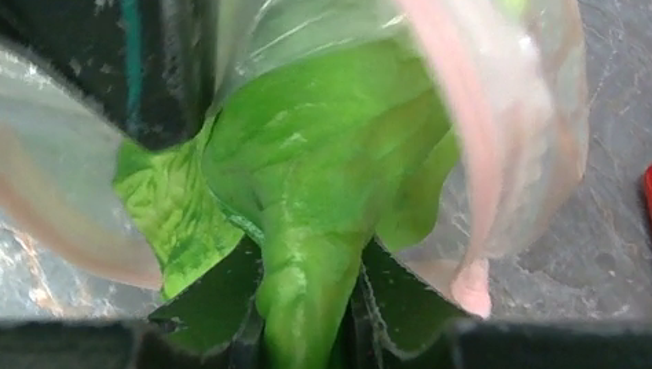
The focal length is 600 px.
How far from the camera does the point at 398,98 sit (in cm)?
10.4

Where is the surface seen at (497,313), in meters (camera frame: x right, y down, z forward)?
(0.088, 0.066, 0.311)

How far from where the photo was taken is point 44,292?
10.12 inches

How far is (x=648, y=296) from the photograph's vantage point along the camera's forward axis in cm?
34.0

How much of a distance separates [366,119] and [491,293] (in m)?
0.24

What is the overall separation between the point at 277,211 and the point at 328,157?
0.040ft

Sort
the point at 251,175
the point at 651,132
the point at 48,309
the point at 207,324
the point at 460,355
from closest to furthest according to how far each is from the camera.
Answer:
the point at 460,355, the point at 207,324, the point at 251,175, the point at 48,309, the point at 651,132

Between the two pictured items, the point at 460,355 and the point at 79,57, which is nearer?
the point at 460,355

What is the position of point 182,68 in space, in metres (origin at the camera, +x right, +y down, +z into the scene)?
(-0.022, -0.018, 0.089)

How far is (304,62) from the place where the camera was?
0.10 meters

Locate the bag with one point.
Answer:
(509,90)

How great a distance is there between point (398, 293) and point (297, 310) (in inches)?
0.63

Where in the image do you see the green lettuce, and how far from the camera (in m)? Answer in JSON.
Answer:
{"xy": [317, 159], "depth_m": 0.096}

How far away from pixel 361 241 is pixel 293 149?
1.8 cm

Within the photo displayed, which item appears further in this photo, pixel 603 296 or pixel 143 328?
pixel 603 296

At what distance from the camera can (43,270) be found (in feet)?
0.85

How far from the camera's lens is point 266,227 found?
0.10 metres

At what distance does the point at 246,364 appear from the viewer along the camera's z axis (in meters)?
0.06

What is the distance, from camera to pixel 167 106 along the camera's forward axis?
0.10 metres
